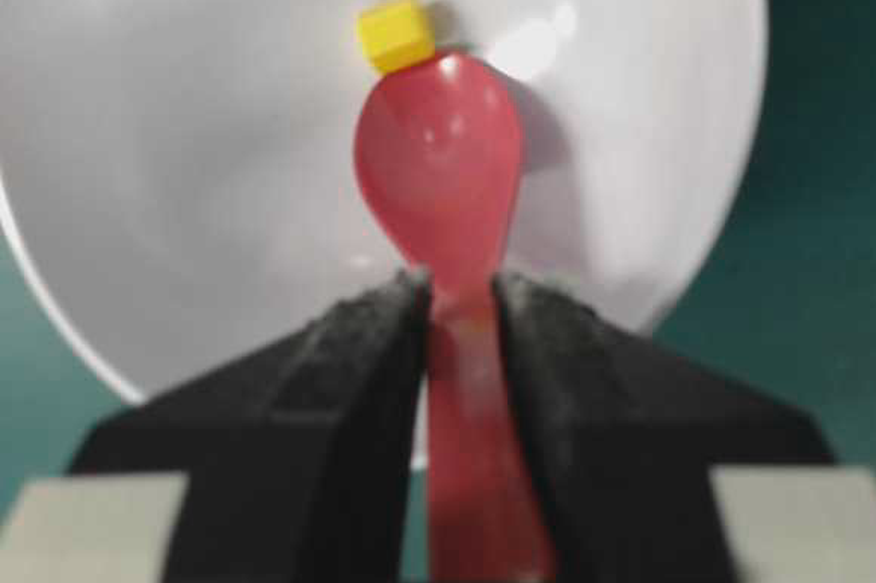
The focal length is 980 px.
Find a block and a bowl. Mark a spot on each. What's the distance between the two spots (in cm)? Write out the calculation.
Block: pixel (396, 33), depth ≈ 22.0 cm
Bowl: pixel (183, 101), depth ≈ 22.5 cm
Offset in the image plane ≈ 5.1 cm
Depth offset = 22.5 - 22.0 = 0.5 cm
Total distance = √(offset in the image plane² + depth offset²) = √(5.1² + 0.5²) = 5.1 cm
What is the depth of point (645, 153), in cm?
19.2
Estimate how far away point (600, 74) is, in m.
0.210
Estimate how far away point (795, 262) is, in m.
0.225
